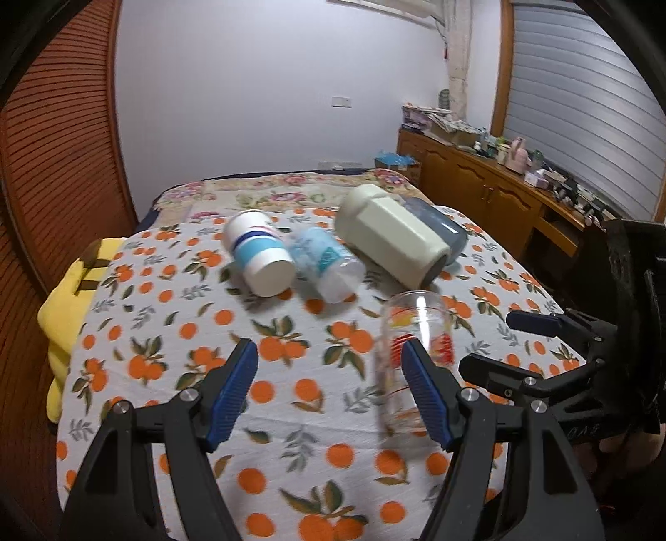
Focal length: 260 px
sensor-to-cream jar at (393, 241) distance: 274 millimeters
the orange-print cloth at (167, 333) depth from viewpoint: 219 millimeters
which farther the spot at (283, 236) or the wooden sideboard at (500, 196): the wooden sideboard at (500, 196)
